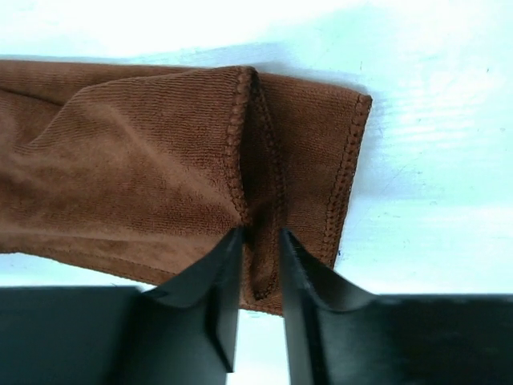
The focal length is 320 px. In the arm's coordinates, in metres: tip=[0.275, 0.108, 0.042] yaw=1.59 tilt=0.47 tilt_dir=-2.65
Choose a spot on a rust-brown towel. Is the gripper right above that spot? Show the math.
Rust-brown towel: pixel (132, 164)
Spot straight below the gripper: (268, 217)
Offset right in the picture ≈ -0.072 m
Offset up in the picture ≈ 0.024 m
Picture right, in the arm's axes = (cos(yaw), sin(yaw)) = (cos(1.59), sin(1.59)) = (-0.019, 1.000)
Picture up, in the arm's axes = (-sin(yaw), cos(yaw)) = (-1.000, -0.019)
Move = offset right × picture right + offset up × picture up = -0.072 × (-0.019, 1.000) + 0.024 × (-1.000, -0.019) = (-0.023, -0.072) m
New position = tip + move = (0.275, 0.108) + (-0.023, -0.072) = (0.252, 0.036) m
Length of the move = √((-0.023)² + (-0.072)²) = 0.076 m
Lined up (within 0.02 m)? 0.076 ≥ 0.02, so no
